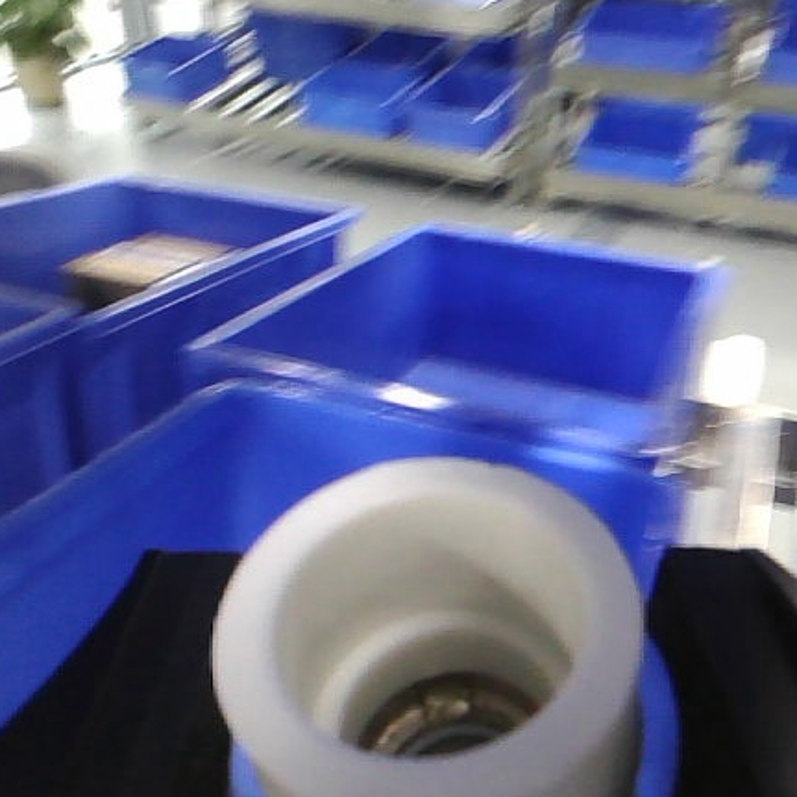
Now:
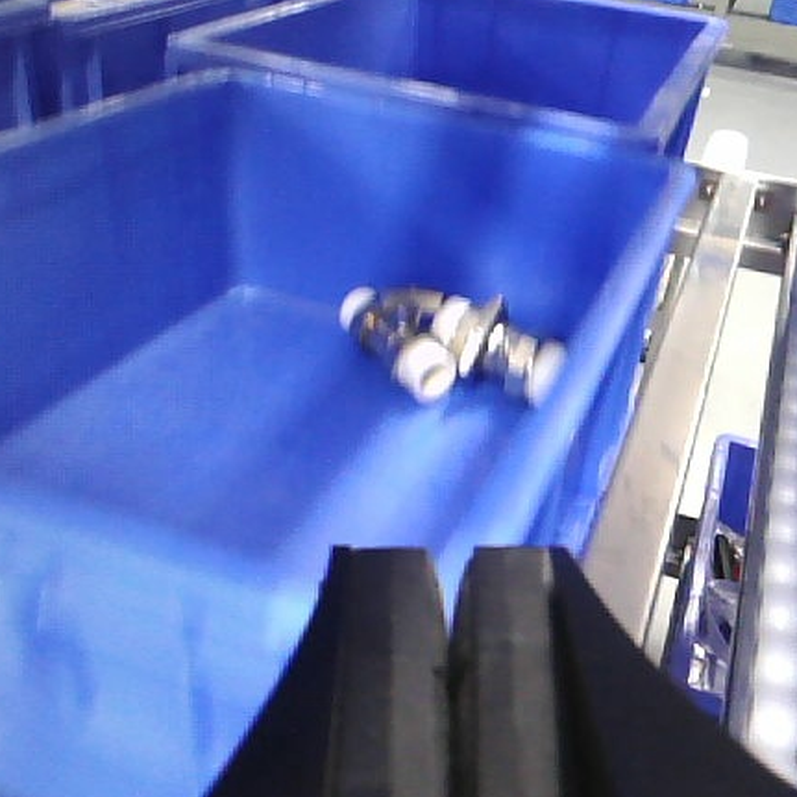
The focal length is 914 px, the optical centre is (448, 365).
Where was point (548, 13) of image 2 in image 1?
[553, 264]
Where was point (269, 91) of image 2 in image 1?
[275, 400]
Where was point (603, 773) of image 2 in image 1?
on the gripper
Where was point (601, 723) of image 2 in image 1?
on the gripper
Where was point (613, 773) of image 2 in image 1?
on the gripper
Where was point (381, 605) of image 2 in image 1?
on the gripper
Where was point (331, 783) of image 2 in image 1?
on the gripper
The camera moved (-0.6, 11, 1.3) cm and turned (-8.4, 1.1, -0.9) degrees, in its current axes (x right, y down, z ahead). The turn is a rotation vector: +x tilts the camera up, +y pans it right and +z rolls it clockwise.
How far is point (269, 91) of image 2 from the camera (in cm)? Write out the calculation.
In image 1: (275, 400)
Lens distortion: small
Without the rotation = (275, 400) rotated by (8.4, -1.1, 0.9) degrees = (256, 263)
Parallax in y = 263 − 91 = 172 px
Pixels from centre = 263 − 365 = -102 px
Depth = (focal length × move down − pixels from centre × move ahead) / parallax = (914 × 11 − (-102) × 1.3) / 172 = (10054 − (-132.6)) / 172 = 10186.6 / 172 = 59.2 cm
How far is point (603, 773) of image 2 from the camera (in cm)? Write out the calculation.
In image 1: it moves with the camera, so can't triangulate
Estimated depth ≈ 7.4 cm
